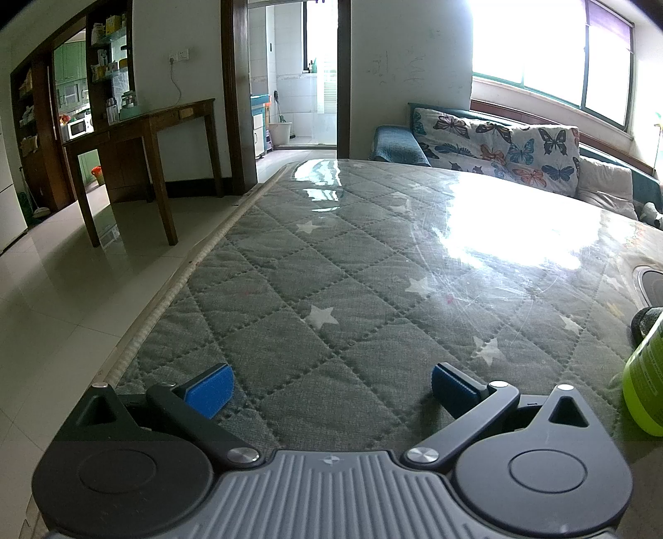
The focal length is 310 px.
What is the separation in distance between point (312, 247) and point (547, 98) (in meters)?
2.874

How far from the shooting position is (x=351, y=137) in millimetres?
1765

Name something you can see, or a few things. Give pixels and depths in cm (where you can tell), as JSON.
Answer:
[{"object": "table", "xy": [315, 257], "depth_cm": 24.1}, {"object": "green bottle", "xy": [647, 382]}]

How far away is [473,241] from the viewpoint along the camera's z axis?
0.882 feet

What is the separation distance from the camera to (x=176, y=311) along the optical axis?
19.1cm

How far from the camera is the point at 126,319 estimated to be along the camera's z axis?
3.717 feet

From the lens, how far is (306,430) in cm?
13.0

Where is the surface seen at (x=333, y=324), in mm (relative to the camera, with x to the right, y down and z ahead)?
(0, 18, 184)

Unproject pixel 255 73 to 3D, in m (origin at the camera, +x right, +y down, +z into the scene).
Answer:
(-1.003, -2.826, 3.131)

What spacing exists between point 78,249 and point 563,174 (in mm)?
3274

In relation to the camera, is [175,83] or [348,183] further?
[175,83]

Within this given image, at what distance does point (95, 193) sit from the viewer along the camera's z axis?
257.1cm

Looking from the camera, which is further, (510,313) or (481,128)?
(481,128)

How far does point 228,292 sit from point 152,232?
193.2 cm

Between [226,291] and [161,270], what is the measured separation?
1448 mm

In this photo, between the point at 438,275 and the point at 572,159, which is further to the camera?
the point at 572,159

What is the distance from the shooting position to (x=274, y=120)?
11.295ft

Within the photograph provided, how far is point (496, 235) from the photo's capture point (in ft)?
0.928
